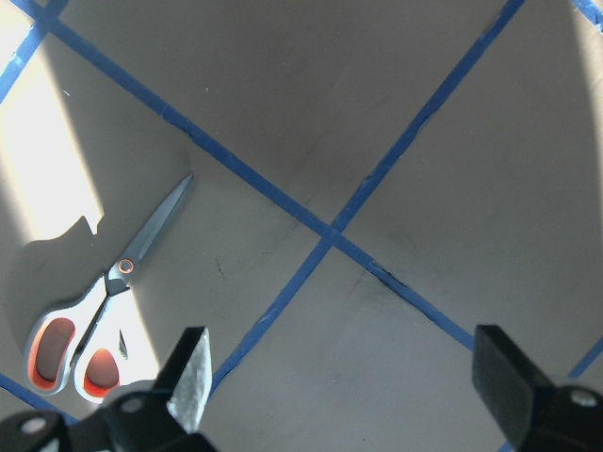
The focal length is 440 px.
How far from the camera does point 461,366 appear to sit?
35.8 centimetres

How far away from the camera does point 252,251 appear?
0.326m

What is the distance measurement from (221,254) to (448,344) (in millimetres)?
193

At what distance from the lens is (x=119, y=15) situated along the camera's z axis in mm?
289

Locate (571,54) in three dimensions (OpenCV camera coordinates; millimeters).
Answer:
(190, -123, 317)

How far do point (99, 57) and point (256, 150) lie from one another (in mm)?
120

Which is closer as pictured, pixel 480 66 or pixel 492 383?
pixel 492 383

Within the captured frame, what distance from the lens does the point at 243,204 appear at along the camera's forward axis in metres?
0.319

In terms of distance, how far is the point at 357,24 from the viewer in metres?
0.302

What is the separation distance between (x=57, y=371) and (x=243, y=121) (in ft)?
0.750

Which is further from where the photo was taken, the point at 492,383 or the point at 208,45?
the point at 208,45

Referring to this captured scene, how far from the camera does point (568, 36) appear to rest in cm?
31.4

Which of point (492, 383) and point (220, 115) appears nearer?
point (492, 383)

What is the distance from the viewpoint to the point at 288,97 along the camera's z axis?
30.7cm

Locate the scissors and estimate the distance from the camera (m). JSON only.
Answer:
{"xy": [122, 273], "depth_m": 0.315}

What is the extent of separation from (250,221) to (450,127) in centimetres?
16.1

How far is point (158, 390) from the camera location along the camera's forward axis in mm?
108

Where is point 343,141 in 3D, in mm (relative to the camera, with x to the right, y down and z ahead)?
(25, -60, 316)
